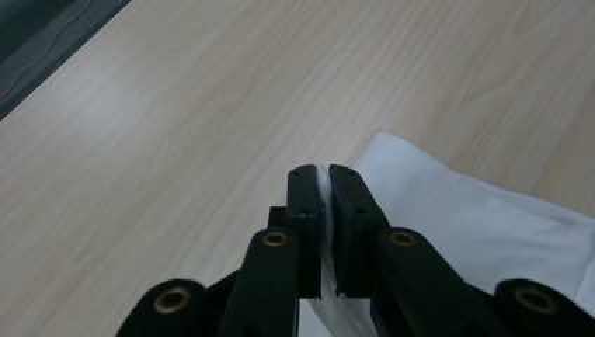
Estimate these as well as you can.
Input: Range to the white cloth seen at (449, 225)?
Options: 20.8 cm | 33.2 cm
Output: 20.8 cm
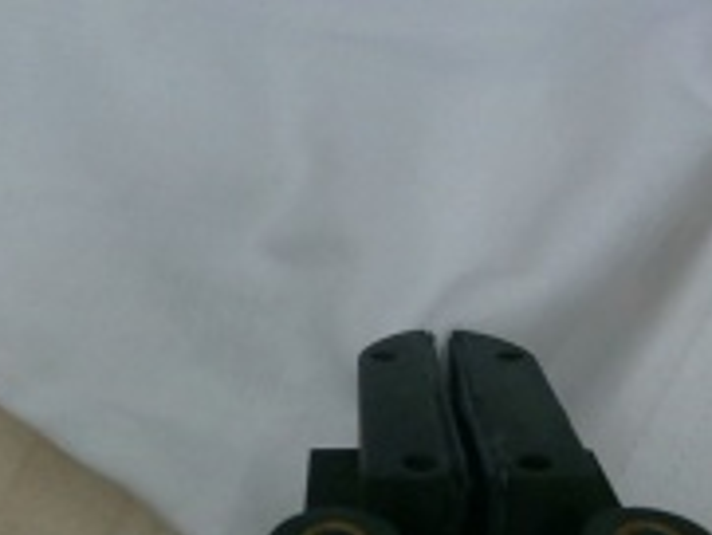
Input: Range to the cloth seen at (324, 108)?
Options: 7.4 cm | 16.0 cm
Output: 16.0 cm
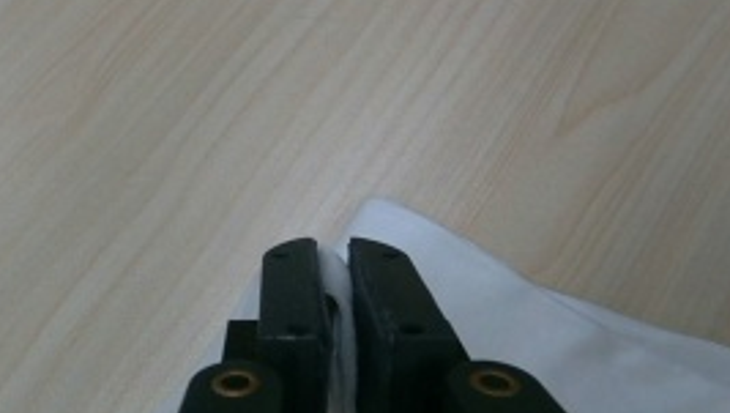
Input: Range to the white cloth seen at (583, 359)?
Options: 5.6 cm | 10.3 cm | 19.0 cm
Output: 19.0 cm
